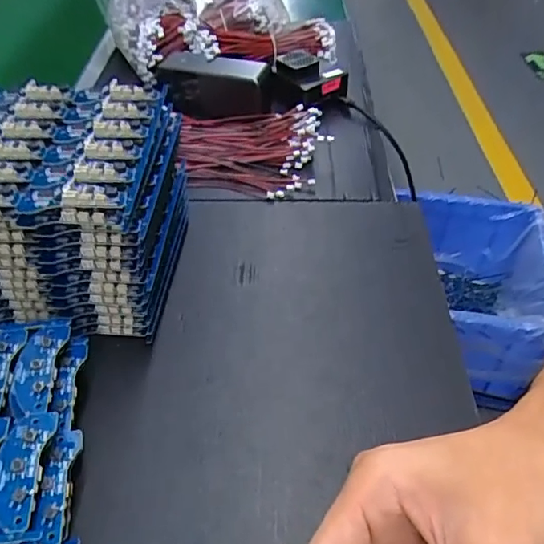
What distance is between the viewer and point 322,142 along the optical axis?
0.56 m

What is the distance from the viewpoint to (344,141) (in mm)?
589

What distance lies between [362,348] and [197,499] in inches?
6.40

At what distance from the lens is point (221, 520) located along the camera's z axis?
0.958 ft

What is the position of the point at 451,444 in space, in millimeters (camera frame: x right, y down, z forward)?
(71, 70, 204)

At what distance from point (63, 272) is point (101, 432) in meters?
0.11

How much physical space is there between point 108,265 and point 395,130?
1.65m

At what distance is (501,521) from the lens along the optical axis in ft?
0.58

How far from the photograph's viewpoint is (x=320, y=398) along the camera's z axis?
35.5 centimetres

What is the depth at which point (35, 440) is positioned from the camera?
0.871ft

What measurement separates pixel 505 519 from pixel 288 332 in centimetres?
23.6

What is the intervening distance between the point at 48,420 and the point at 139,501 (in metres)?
0.07

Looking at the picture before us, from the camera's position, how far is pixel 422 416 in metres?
0.35

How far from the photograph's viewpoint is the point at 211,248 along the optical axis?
0.47 metres

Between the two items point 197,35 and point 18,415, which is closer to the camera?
point 18,415

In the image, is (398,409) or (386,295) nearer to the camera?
(398,409)

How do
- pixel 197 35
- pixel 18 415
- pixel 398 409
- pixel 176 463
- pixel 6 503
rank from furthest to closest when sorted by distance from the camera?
pixel 197 35 > pixel 398 409 > pixel 176 463 > pixel 18 415 > pixel 6 503

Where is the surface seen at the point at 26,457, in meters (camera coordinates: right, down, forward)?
(-0.127, 0.097, 0.258)

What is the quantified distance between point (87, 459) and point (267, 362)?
139 mm

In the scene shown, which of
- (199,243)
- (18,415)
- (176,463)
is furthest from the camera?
(199,243)

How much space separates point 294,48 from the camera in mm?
680

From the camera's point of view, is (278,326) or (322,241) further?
(322,241)

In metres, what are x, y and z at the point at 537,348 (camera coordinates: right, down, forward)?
(0.523, 0.155, 1.027)
